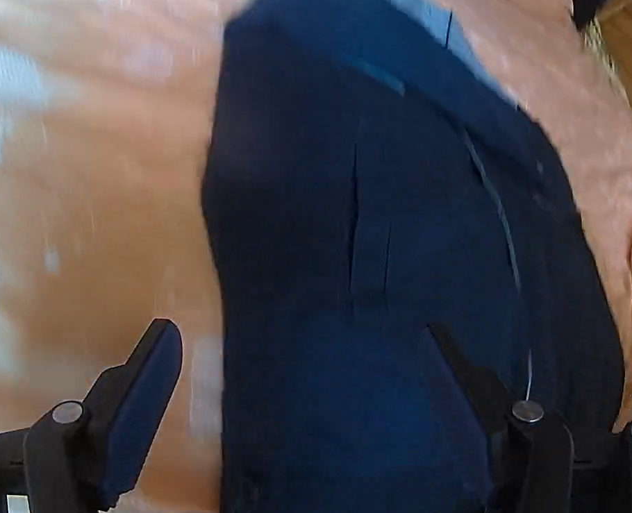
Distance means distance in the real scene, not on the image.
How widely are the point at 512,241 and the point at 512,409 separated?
272 millimetres

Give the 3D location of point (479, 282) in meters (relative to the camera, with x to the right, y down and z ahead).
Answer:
(0.105, 0.018, 0.261)

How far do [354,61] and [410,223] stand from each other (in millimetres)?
146

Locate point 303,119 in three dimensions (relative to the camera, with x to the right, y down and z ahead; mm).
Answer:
(-7, -78, 234)

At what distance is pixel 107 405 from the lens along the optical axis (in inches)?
2.97

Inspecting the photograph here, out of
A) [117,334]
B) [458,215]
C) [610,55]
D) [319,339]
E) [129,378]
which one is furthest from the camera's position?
[610,55]

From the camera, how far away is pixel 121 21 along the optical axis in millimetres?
186

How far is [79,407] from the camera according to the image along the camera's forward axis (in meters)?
0.073

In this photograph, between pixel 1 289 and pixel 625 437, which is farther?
pixel 1 289

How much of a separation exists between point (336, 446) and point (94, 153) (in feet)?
0.495

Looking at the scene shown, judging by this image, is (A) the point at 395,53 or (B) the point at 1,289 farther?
(A) the point at 395,53

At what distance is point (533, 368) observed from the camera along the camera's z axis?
0.877ft

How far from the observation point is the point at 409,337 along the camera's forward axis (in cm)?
20.6

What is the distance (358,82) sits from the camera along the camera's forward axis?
0.954 feet

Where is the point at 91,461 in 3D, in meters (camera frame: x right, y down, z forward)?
(-0.040, 0.039, 0.064)

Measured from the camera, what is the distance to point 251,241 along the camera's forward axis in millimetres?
179

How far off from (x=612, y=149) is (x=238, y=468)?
3.514 feet

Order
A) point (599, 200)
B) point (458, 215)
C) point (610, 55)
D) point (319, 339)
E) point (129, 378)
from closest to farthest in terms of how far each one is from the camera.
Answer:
point (129, 378) → point (319, 339) → point (458, 215) → point (599, 200) → point (610, 55)

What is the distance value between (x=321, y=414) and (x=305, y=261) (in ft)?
0.221

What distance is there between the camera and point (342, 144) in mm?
244

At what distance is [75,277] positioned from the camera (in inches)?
4.89

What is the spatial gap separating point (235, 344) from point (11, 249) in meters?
0.088

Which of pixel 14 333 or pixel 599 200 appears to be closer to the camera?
pixel 14 333
